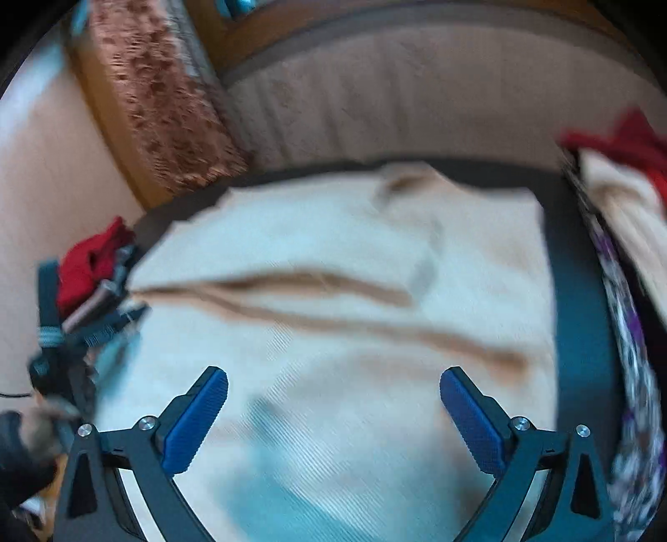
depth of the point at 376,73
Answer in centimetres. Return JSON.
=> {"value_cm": 40.5}
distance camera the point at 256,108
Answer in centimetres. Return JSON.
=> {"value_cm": 57.0}
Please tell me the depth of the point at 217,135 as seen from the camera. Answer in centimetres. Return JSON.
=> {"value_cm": 54.3}
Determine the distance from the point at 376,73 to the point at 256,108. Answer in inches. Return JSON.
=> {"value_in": 13.9}
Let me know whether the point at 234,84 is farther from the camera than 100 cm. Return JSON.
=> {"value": false}
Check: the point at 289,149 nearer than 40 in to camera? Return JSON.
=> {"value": true}
